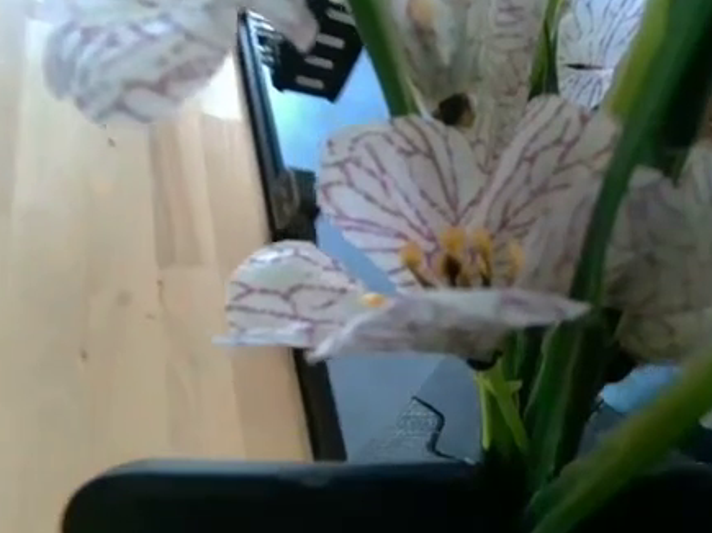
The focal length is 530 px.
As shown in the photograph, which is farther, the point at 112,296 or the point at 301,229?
the point at 301,229

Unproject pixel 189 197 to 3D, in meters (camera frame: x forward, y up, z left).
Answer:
(0.499, 0.063, 0.147)

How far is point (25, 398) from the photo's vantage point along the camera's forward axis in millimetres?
364

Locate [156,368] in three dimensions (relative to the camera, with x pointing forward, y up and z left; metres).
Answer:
(0.406, -0.074, 0.143)

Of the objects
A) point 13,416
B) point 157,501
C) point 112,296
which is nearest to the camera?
point 157,501

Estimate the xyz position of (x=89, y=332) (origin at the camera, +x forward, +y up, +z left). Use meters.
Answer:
(0.401, -0.047, 0.186)

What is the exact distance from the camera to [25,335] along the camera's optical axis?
38.3 cm

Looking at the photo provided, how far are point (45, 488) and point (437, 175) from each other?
1.185 ft

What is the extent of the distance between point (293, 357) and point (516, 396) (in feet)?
1.298

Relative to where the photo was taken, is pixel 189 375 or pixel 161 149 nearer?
pixel 189 375

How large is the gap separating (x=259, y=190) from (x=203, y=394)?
0.706ft

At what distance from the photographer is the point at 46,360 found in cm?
38.0

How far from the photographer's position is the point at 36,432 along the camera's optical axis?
356 mm

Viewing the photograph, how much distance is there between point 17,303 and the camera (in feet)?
1.285

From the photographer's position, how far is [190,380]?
16.21 inches

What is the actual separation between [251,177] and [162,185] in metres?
0.085

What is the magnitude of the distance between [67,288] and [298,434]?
200mm

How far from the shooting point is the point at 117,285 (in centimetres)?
42.8

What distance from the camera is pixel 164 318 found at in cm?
43.0

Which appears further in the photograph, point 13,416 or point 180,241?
point 180,241

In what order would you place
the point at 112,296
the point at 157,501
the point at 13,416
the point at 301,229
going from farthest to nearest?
the point at 301,229 → the point at 112,296 → the point at 13,416 → the point at 157,501

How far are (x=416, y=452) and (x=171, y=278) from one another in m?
0.419

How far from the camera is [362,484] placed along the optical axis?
35 mm
